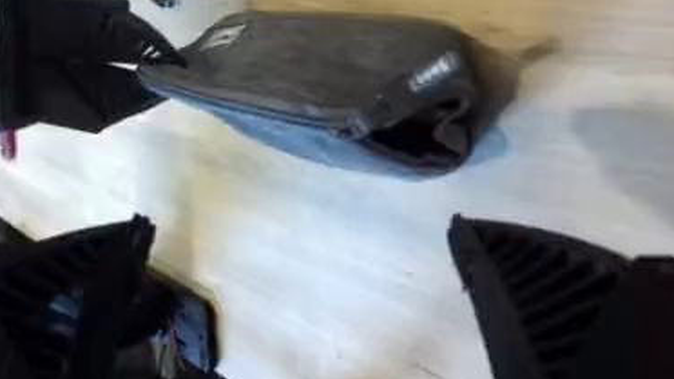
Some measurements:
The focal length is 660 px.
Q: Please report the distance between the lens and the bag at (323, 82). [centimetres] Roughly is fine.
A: 32 cm.
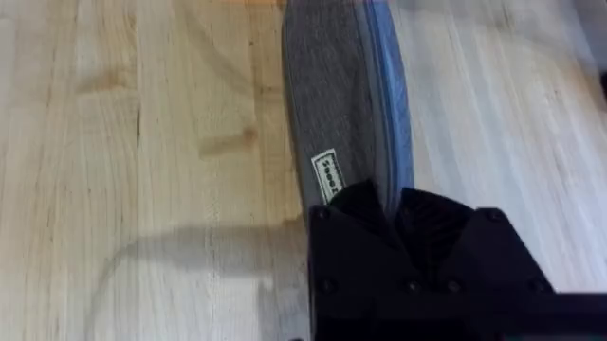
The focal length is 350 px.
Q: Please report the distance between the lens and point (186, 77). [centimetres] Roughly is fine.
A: 28 cm.
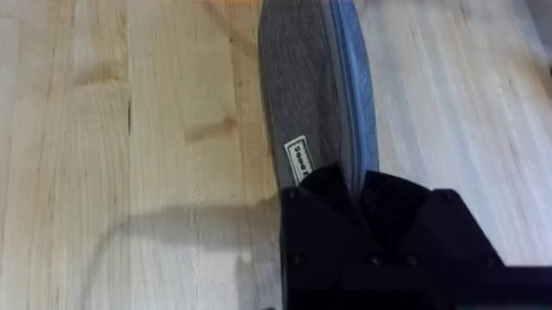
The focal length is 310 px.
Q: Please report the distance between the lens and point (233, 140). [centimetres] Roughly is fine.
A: 27 cm.
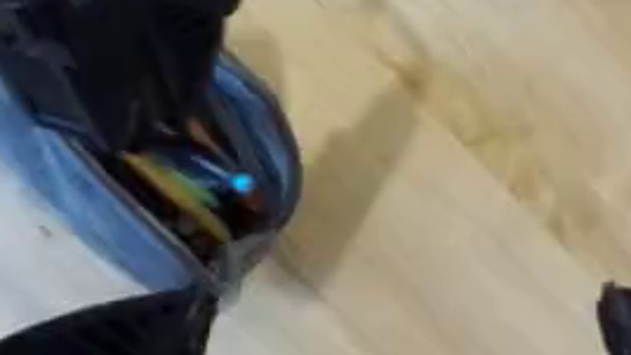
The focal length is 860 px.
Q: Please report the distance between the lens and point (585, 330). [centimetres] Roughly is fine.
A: 51 cm.
